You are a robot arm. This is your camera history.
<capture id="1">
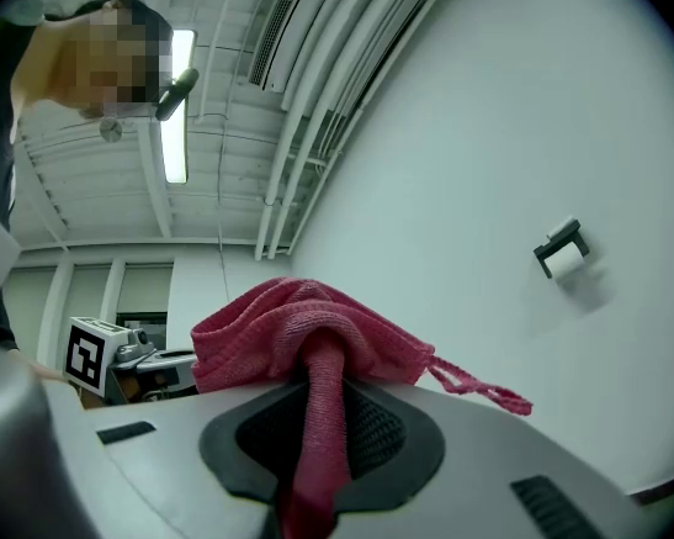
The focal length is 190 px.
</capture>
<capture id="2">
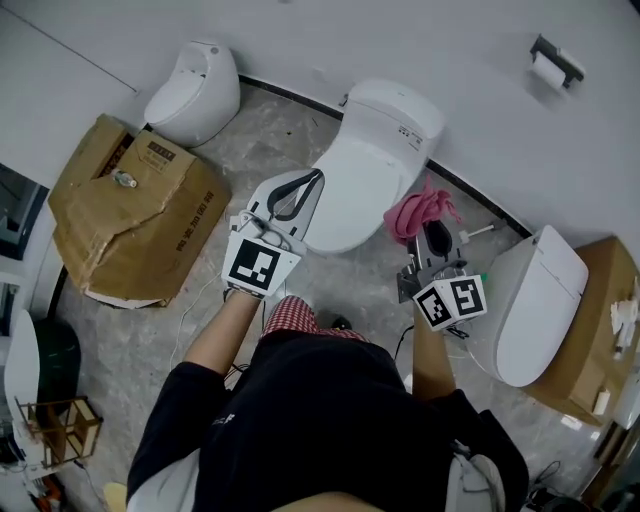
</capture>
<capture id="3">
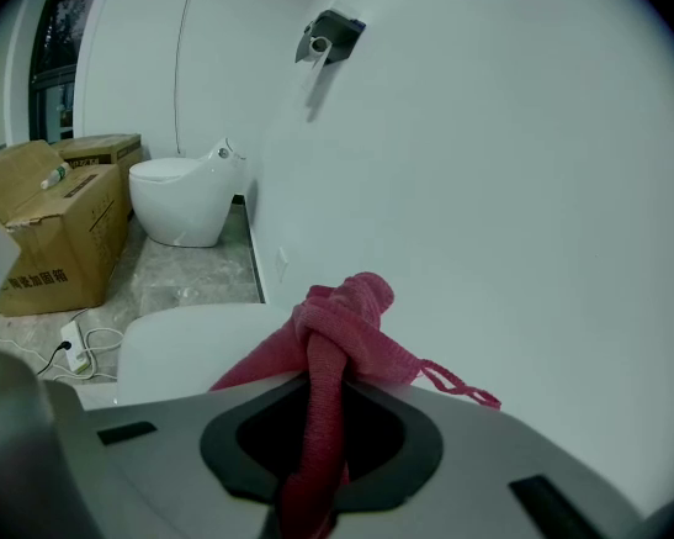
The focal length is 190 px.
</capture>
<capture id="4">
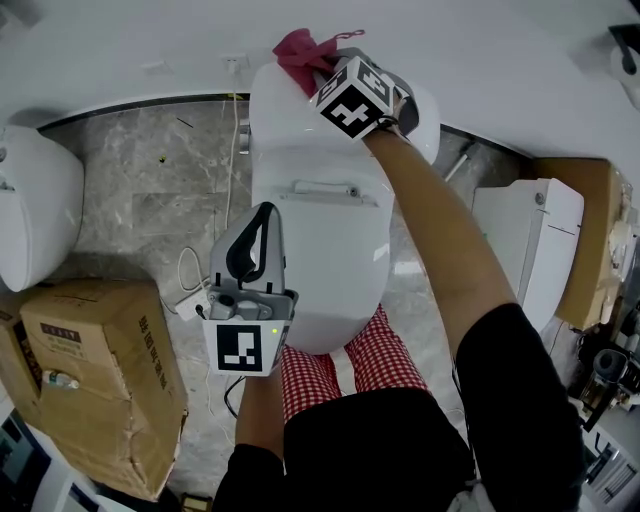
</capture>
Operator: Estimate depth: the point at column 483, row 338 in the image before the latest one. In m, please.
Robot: 0.15m
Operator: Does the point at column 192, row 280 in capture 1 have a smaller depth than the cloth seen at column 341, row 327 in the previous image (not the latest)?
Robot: no
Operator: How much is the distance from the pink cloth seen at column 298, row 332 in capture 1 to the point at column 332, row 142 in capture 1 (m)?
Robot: 1.74m
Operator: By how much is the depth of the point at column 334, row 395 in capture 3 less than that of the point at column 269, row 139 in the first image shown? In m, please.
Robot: 1.39m
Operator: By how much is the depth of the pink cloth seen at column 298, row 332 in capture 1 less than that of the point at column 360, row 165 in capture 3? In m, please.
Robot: 0.22m
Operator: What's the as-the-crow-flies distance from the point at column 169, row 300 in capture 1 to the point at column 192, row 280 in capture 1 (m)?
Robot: 0.35m
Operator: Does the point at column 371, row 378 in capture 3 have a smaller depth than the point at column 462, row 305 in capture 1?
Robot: yes
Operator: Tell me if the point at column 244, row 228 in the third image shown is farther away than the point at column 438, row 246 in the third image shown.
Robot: yes
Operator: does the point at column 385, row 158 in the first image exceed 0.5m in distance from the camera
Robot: yes
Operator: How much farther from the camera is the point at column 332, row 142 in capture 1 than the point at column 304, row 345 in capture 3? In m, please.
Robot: 1.33m
